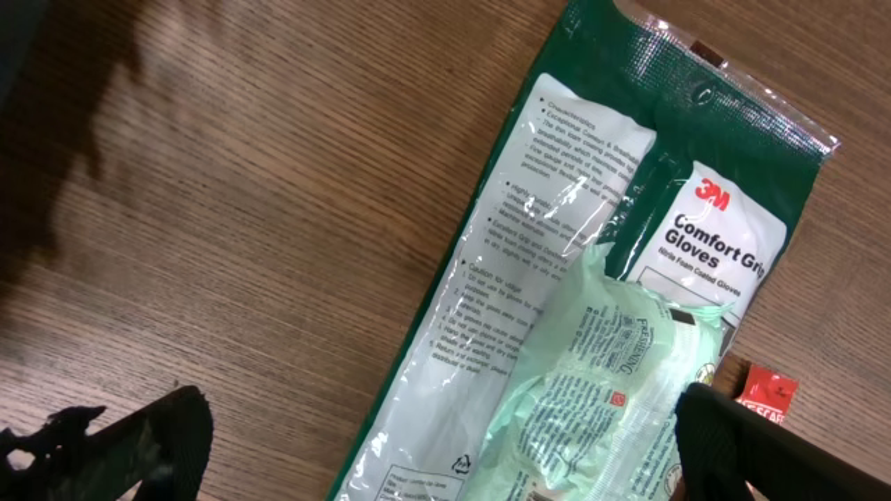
what correction lines the end effector up with the package seen at (620, 85)? horizontal and vertical
Measure in cm. Use a full sentence.
=> For the TCP to aim directly at the package seen at (620, 85), the required in-plane correction is 7.0cm to the right and 5.3cm up.
Is the pale green packet seen at (620, 347) leftwards compared to the claw?
=> no
Give the along-axis distance from the fingertip plane to the package seen at (620, 85). Measure in cm. Use a full sentence.
=> The forward distance from the fingertips along the gripper's axis to the package seen at (620, 85) is 12.0cm.
How far should I advance the hand so its fingertips are level with the pale green packet seen at (620, 347), in cm? Use a full sentence.
=> Depth-wise, along the approach, the pale green packet seen at (620, 347) lies in front of the fingers by 5.1cm.
